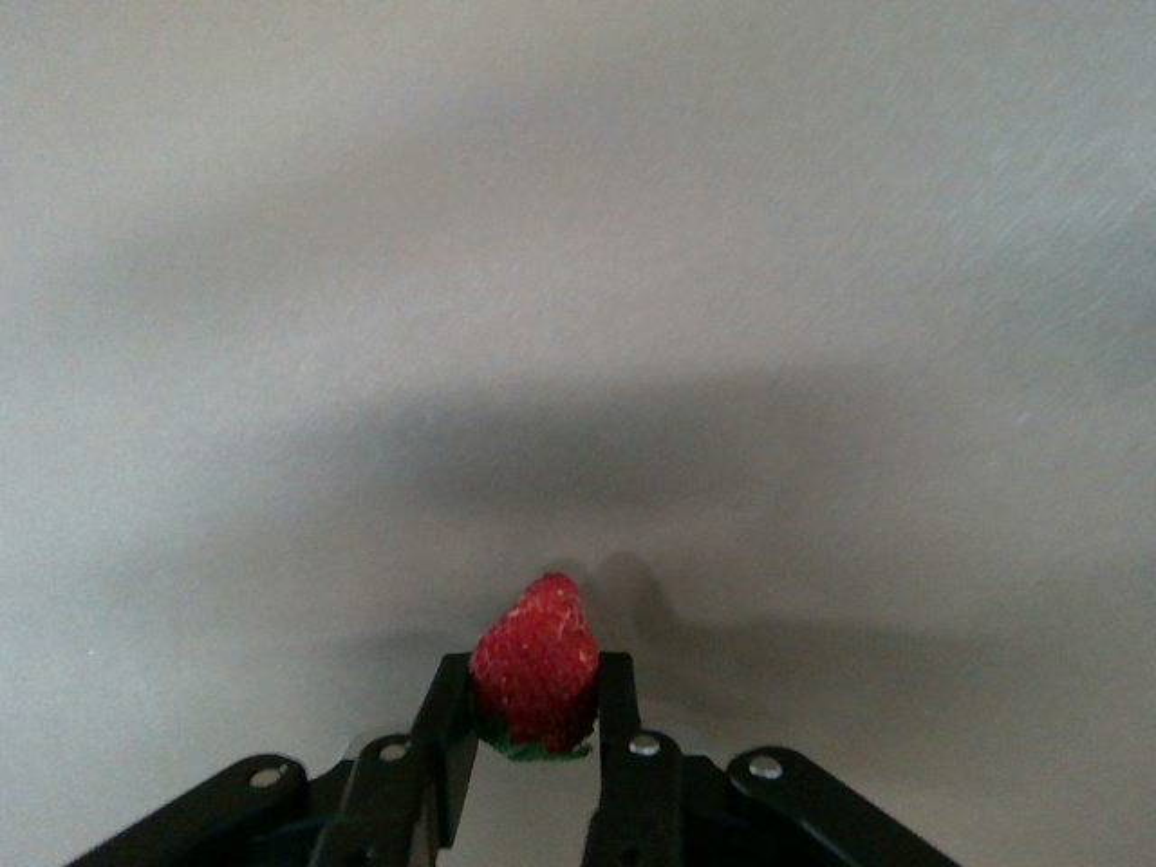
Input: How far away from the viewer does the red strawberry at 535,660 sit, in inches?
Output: 5.5 inches
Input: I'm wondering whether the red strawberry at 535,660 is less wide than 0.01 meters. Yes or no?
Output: no
